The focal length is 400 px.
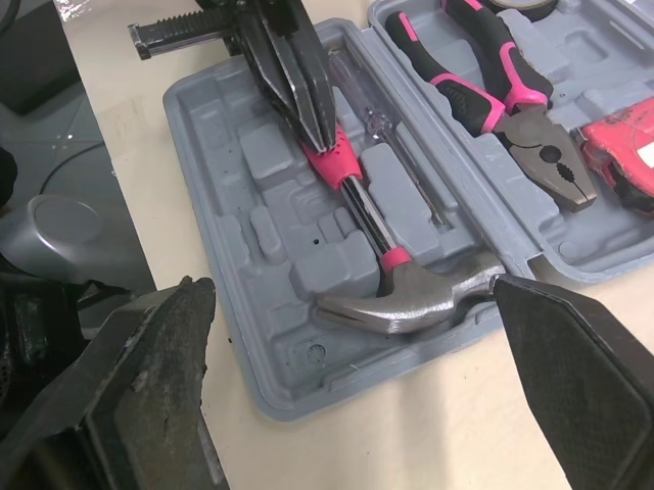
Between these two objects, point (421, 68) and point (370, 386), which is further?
point (421, 68)

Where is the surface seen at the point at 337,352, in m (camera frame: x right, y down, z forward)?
(0.006, 0.043, 0.167)

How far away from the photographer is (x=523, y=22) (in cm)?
22.1

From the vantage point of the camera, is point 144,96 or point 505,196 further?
point 144,96

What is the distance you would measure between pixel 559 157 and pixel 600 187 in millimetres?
24

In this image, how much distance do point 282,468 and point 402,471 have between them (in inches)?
1.86

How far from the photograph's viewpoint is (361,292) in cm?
17.4

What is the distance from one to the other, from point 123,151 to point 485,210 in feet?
0.693

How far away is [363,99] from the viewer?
21.7 centimetres

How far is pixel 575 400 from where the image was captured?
0.069m

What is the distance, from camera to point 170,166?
235 millimetres

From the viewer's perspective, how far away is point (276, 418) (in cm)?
15.1

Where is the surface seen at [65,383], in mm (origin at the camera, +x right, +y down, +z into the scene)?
(-36, 19, 56)

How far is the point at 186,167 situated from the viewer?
0.686 feet

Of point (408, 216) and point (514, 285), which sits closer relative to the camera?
point (514, 285)

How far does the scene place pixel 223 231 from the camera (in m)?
0.193

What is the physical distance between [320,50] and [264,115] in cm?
5.9

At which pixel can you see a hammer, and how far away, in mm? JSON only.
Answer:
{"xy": [410, 301], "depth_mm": 159}
